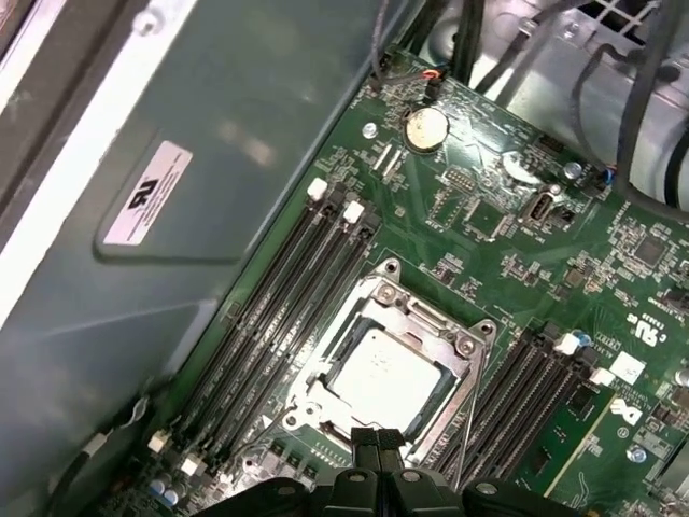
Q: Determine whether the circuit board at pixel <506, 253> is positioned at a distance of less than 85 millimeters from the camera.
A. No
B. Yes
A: A
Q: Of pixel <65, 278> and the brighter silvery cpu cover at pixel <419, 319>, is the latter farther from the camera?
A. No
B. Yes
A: B
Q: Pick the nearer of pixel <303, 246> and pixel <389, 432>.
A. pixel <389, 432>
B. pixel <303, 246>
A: A
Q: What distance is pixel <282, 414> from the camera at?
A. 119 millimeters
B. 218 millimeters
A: B
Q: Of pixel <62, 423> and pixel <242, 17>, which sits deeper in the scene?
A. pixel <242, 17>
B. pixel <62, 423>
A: B
